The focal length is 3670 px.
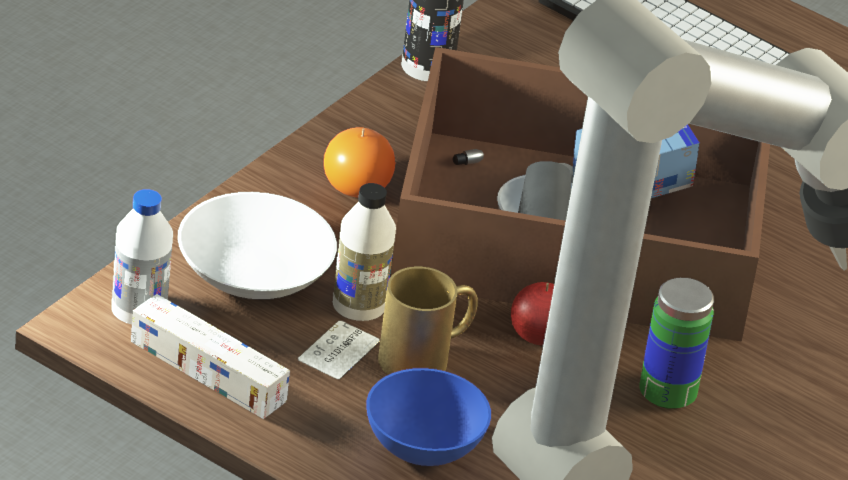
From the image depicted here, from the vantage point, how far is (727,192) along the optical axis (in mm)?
4324

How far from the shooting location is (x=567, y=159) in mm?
4342

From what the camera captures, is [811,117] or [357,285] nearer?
[811,117]

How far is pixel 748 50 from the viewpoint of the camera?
4537mm

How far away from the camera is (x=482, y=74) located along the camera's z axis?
4.29m

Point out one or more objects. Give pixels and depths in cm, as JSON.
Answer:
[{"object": "card", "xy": [338, 349], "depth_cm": 402.4}, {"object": "bowl", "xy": [427, 415], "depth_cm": 394.1}]

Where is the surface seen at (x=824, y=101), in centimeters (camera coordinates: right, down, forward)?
(38.7, -13.4, 354.7)

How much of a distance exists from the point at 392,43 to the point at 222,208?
5.442 feet

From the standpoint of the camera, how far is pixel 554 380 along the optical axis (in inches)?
141.61

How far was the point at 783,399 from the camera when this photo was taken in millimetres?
4039

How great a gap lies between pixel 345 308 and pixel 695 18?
2.479ft

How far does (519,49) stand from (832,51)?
15.69 inches

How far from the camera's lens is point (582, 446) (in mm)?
3629

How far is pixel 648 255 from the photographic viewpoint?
4056mm

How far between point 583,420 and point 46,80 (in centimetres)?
215.4

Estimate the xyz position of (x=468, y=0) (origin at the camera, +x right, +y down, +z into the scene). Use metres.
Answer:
(0.071, -0.384, 5.890)

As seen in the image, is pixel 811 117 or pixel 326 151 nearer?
pixel 811 117

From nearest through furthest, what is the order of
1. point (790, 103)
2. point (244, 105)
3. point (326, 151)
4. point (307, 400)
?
1. point (790, 103)
2. point (307, 400)
3. point (326, 151)
4. point (244, 105)
